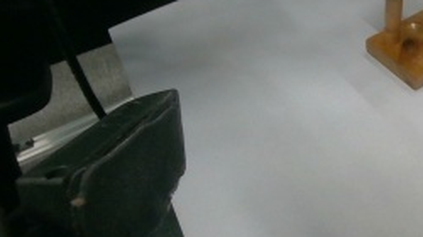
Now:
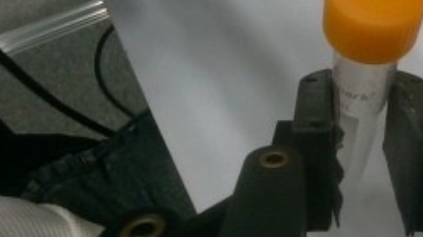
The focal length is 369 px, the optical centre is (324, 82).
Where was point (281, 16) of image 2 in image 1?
[282, 108]
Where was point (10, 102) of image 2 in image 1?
hidden
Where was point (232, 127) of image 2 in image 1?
[237, 208]
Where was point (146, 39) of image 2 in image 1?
hidden
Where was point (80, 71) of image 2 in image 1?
hidden
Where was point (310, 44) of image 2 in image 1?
[306, 131]
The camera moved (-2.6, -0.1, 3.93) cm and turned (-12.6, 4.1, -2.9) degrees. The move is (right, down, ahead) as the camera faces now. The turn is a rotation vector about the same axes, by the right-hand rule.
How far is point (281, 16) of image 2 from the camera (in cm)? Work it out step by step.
In image 1: (282, 108)
Lens distortion: small
Corrected for the turn = (282, 108) rotated by (12.6, -4.1, 2.9) degrees = (255, 23)
Parallax in x = 255 − 281 = -26 px
Pixels from centre = 255 − 324 = -69 px
Depth = (focal length × move right − pixels from centre × move ahead) / parallax = (369 × (-2.6) − (-69) × 3.93) / (-26) = (-959.4 − (-271.17)) / (-26) = -688.23 / (-26) = 26.5 cm
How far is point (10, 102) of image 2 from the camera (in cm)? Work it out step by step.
In image 1: hidden, so can't triangulate
Depth by eye ≈ 97.3 cm
